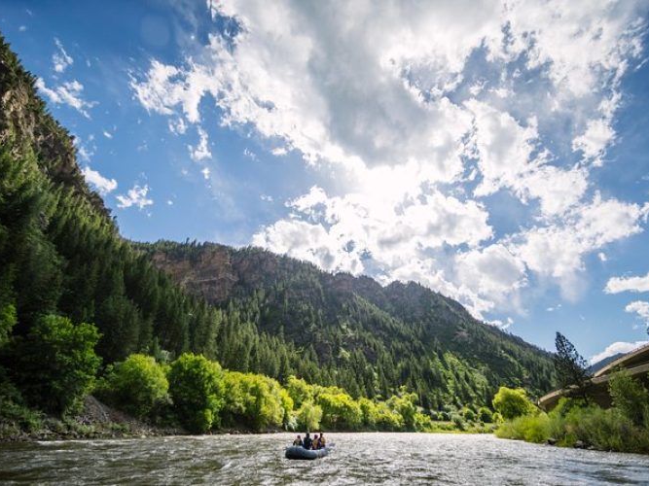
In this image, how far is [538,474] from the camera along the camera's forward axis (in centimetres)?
2763

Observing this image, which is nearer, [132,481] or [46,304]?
[132,481]

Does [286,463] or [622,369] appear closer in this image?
[286,463]

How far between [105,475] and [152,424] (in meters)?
48.2

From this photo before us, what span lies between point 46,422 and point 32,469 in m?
27.2

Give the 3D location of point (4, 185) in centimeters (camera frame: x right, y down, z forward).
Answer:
(-6435, -1163, 7484)

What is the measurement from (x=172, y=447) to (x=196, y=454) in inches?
302

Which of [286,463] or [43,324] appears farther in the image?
[43,324]

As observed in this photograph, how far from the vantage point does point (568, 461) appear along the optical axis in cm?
3481

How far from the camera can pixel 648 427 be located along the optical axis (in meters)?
35.7

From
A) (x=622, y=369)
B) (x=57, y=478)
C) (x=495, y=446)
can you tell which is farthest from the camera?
(x=495, y=446)

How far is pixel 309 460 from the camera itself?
38.6 m

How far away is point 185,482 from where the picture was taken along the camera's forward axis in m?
21.8

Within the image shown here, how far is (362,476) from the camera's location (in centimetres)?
2749

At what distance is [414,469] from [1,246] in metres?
64.5

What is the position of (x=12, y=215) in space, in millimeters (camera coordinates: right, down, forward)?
(-54015, -4788, 64385)

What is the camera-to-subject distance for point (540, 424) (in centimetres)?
6117

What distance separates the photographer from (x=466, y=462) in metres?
38.5

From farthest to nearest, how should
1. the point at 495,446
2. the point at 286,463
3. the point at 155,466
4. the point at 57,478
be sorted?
the point at 495,446, the point at 286,463, the point at 155,466, the point at 57,478

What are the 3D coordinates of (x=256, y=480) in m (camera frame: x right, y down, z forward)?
(-4.38, 15.31, 23.93)

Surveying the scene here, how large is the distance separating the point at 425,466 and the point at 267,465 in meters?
15.0

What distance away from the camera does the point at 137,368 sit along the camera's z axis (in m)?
66.1

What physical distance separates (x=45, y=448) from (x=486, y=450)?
54.0 metres
